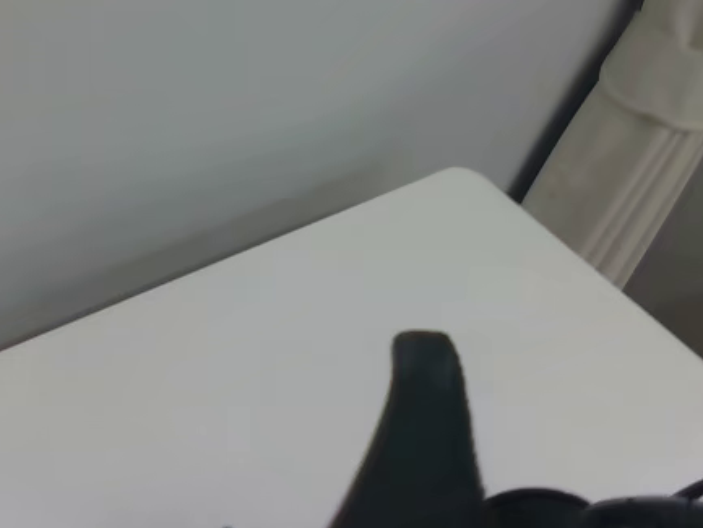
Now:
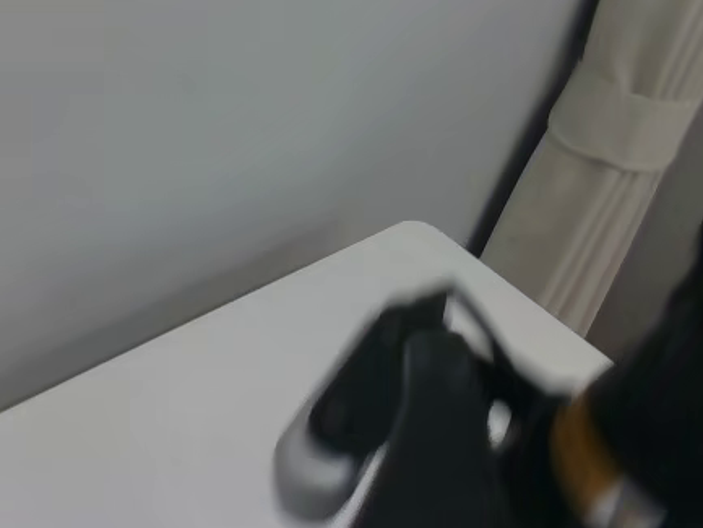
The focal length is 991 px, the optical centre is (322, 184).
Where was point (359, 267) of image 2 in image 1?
[402, 211]
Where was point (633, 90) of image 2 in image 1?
[692, 44]
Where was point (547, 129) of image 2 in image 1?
[599, 80]
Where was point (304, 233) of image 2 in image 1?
[346, 173]
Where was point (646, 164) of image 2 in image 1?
[698, 124]
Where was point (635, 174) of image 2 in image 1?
[686, 133]
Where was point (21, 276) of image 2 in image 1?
[64, 200]
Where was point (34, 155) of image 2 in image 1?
[83, 75]
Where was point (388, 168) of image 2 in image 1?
[435, 112]
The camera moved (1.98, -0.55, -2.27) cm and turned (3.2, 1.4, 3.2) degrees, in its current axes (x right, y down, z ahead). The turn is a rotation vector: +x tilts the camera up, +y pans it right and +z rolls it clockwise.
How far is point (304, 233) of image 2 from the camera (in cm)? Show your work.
In image 1: (346, 173)
Lens distortion: small
Without the rotation = (346, 173) rotated by (-3.2, -1.4, -3.2) degrees = (323, 228)
Shift in x = 323 − 304 = 19 px
Pixels from centre = 323 − 322 = 1 px
Depth = (focal length × move right − pixels from centre × move ahead) / shift = (991 × 1.98 − 1 × (-2.27)) / 19 = (1962.18 − (-2.27)) / 19 = 1964.45 / 19 = 103.4 cm
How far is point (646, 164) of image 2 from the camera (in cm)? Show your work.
In image 1: (698, 124)
Lens distortion: small
Without the rotation = (698, 124) rotated by (-3.2, -1.4, -3.2) degrees = (667, 160)
Shift in x = 667 − 646 = 21 px
Pixels from centre = 667 − 322 = 345 px
Depth = (focal length × move right − pixels from centre × move ahead) / shift = (991 × 1.98 − 345 × (-2.27)) / 21 = (1962.18 − (-783.15)) / 21 = 2745.33 / 21 = 130.7 cm
